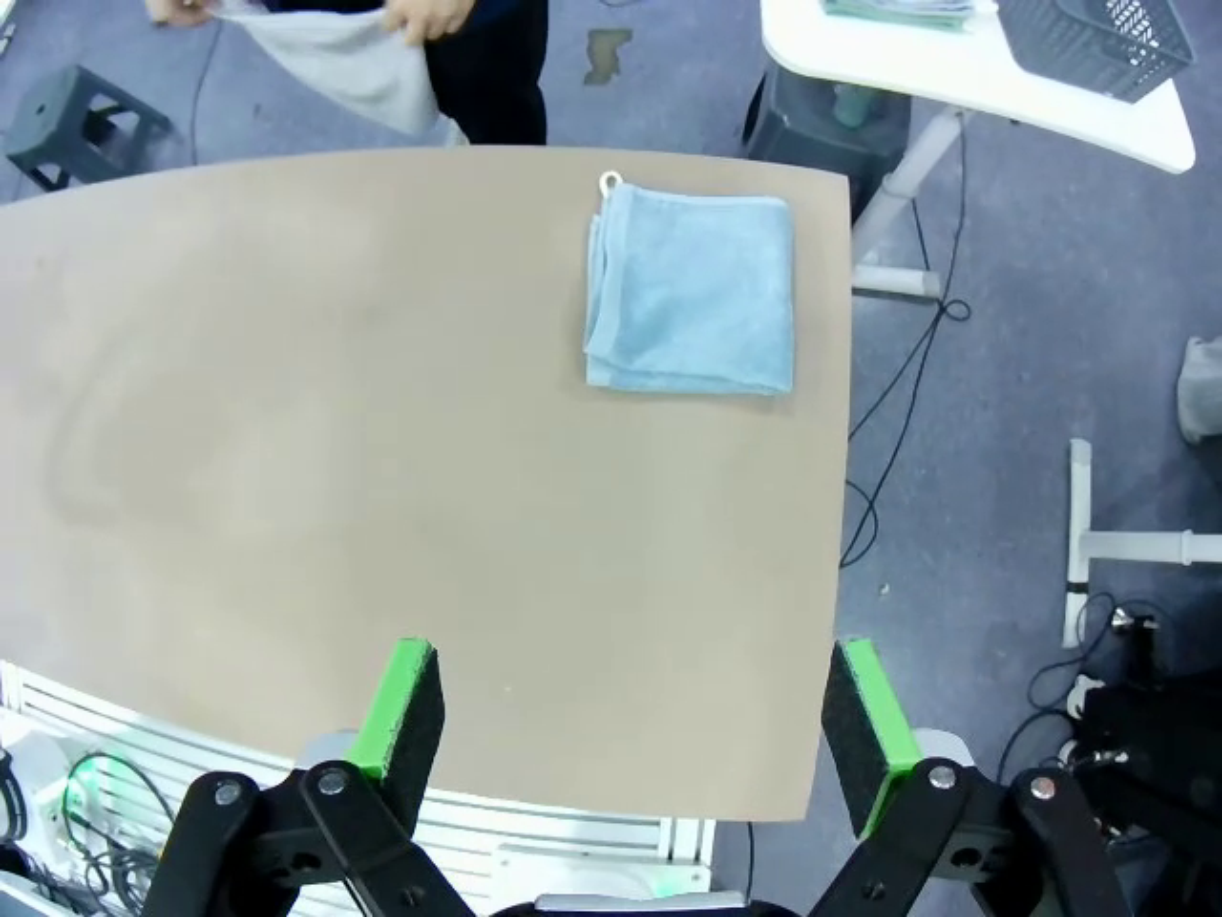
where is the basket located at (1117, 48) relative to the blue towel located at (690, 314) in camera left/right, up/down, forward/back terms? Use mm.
right 493, then up 337, then back 56
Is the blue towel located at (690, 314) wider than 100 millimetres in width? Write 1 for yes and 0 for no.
1
